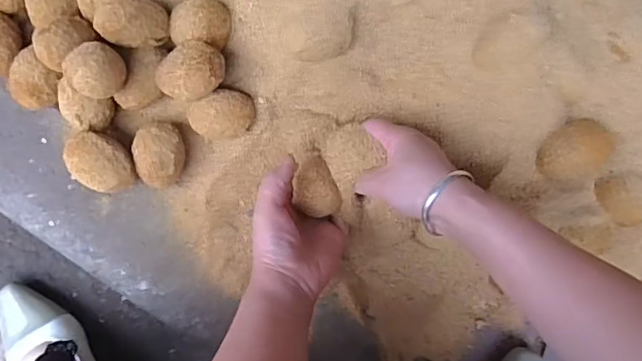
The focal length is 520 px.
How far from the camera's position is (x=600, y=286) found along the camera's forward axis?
0.330 meters

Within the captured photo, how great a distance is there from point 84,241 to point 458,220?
0.361m

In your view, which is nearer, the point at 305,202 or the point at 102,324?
the point at 305,202

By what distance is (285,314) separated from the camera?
0.379 m

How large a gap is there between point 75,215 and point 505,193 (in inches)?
16.35

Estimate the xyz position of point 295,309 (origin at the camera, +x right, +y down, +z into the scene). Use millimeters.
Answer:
(-19, 97, 388)

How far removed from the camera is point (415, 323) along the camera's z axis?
51.3cm

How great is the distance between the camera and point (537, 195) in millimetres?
489

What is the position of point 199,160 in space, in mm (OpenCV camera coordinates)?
(-121, -19, 513)

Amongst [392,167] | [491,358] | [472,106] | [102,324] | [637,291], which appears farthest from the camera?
[102,324]

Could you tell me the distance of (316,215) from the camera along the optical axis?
0.465 meters

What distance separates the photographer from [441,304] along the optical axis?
507mm

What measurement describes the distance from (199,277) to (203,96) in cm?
17.9

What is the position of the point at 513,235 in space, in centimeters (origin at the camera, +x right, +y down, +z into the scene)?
(13.2, 3.8, 35.6)

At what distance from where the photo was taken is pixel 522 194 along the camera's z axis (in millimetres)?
482

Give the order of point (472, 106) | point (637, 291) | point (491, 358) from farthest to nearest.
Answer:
1. point (491, 358)
2. point (472, 106)
3. point (637, 291)

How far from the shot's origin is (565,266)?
1.120 feet

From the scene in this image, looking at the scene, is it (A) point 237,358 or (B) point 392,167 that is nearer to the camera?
(A) point 237,358

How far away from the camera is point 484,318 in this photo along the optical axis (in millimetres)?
538

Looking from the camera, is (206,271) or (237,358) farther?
(206,271)

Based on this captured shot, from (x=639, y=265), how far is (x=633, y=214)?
75 mm

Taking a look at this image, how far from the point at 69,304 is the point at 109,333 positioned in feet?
0.189

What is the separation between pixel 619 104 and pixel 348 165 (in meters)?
0.257
